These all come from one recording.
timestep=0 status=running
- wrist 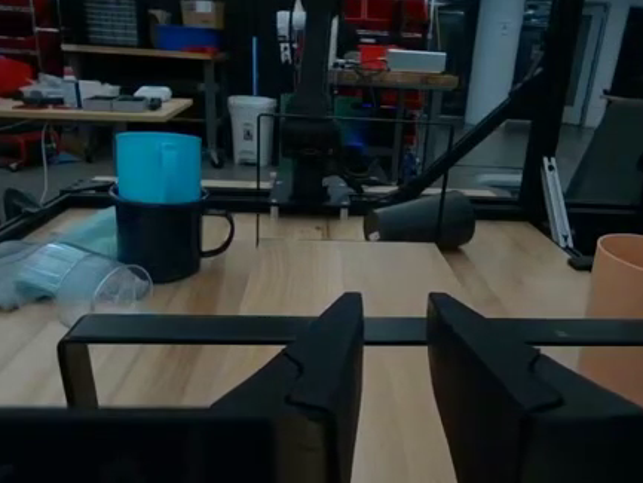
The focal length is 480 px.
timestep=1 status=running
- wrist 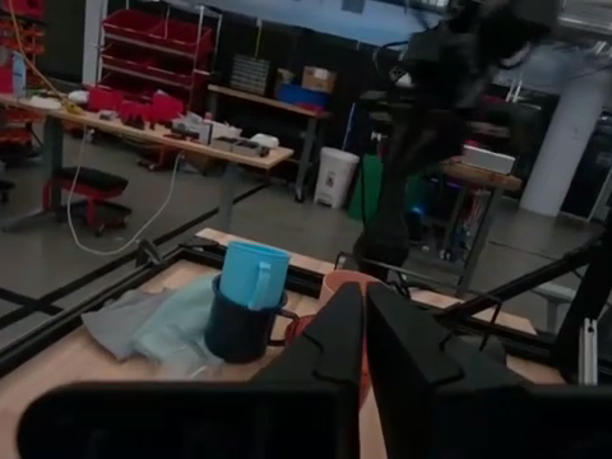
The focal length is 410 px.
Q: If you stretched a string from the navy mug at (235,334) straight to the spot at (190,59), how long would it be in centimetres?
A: Around 485.5 cm
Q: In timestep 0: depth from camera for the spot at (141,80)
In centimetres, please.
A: Around 454.6 cm
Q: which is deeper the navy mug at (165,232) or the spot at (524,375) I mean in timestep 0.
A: The navy mug at (165,232)
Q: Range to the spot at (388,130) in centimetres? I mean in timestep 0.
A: Around 370.7 cm
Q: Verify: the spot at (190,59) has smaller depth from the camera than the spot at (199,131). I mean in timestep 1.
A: No
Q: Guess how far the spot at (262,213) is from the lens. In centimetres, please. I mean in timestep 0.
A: Around 76.7 cm
